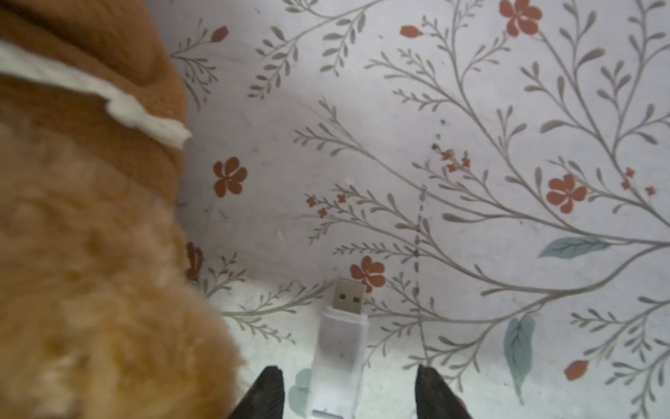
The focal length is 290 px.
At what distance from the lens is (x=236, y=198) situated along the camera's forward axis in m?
0.13

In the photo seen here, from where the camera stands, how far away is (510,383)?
0.369 ft

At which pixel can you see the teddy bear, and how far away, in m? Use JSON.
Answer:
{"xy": [54, 281], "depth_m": 0.053}

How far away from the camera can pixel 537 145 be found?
12.1cm

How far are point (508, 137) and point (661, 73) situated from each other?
2.79 inches

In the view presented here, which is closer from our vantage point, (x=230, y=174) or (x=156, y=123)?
(x=156, y=123)

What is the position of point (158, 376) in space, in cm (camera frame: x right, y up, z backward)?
(-3.7, -3.3, -6.1)

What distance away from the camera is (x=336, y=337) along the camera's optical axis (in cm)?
12.1

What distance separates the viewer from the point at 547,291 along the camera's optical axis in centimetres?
11.5

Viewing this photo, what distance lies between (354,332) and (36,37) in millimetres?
123

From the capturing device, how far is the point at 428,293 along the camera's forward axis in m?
0.12

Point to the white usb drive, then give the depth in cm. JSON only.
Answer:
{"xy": [340, 356], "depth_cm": 12.0}

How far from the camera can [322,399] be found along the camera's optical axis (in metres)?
0.12

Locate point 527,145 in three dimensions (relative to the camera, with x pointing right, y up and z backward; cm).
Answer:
(8.4, 2.6, -12.2)

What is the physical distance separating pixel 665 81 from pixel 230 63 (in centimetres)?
19.3

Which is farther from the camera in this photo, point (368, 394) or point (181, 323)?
point (368, 394)

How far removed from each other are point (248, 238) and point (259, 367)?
0.172ft

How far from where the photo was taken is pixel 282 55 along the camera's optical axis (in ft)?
0.45
